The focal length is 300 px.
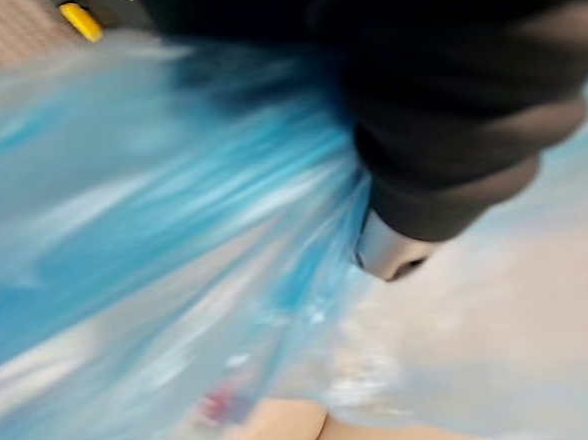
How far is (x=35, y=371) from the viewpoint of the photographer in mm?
99

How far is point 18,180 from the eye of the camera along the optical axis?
88 millimetres

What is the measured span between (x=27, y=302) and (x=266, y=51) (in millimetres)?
98

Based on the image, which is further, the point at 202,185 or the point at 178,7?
the point at 202,185

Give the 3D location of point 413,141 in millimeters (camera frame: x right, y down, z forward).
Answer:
(28, -19, 71)

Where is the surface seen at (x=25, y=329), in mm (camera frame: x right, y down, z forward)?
(-77, 31, 91)

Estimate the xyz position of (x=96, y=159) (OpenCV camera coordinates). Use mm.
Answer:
(-58, -18, 93)

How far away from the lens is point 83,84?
0.310ft

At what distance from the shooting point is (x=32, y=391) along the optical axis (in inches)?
3.96

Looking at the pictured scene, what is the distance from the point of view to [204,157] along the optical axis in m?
0.099

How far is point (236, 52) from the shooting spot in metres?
0.087

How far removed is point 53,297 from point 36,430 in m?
0.057

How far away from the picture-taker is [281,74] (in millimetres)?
85

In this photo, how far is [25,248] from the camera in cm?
8.6

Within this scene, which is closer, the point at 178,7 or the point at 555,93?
the point at 178,7

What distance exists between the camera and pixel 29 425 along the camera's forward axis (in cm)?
10.5

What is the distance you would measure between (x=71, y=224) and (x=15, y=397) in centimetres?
6.0

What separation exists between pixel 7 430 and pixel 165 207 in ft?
0.291
